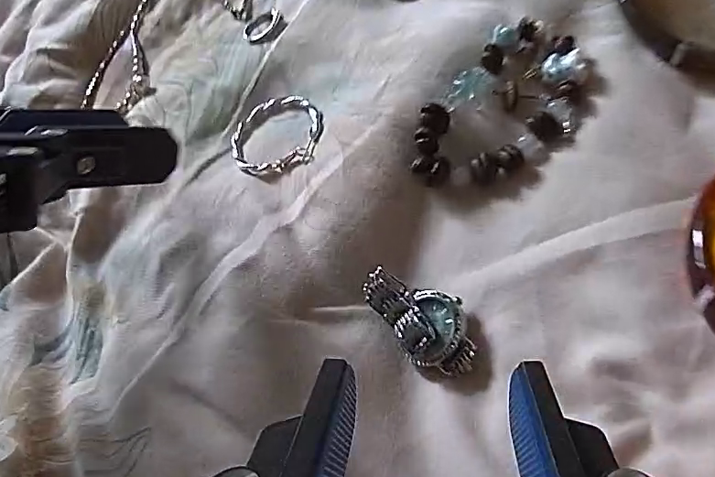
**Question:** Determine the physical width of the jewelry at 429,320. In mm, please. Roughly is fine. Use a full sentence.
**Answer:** A grasp on the jewelry at 429,320 requires a jaw opening of about 22mm.

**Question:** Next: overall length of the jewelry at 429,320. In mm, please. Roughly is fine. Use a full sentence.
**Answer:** Based on the photo, the length of the jewelry at 429,320 is estimated at 37mm.

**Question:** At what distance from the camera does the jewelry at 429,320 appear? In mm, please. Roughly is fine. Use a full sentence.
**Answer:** The camera's distance to the jewelry at 429,320 comes out to 172mm.

